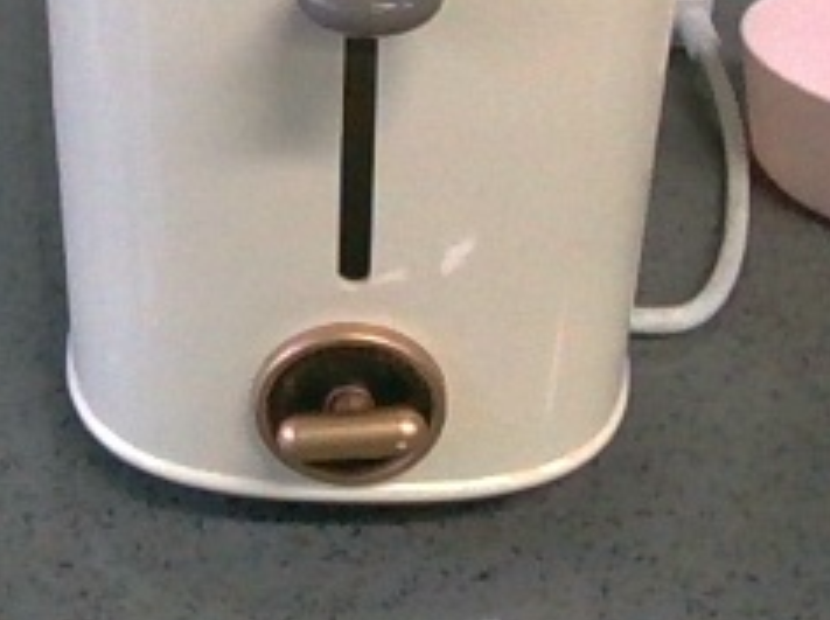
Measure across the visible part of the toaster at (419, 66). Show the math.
Physical size ≈ 12.0 cm
Endpoints: (54, 66), (663, 66)
Size in pixels = 663 − 54 = 609 px
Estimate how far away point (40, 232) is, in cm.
42.9
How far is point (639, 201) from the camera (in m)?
0.289
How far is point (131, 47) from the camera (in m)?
0.264
